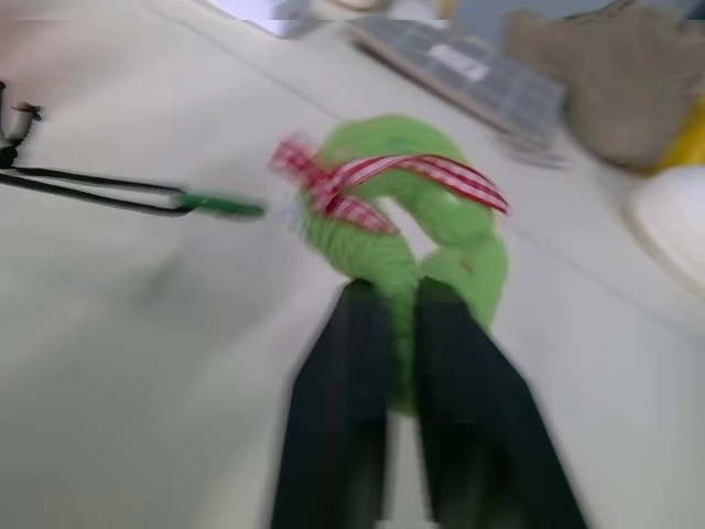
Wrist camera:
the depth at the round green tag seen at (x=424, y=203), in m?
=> 0.112 m
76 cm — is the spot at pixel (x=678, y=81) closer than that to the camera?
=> Yes
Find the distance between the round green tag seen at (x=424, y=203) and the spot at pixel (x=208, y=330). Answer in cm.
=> 9.5 cm
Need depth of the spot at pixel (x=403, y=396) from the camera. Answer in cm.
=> 7.9 cm
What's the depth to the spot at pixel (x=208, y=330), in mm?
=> 161 mm
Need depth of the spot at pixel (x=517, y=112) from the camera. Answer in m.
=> 0.396 m
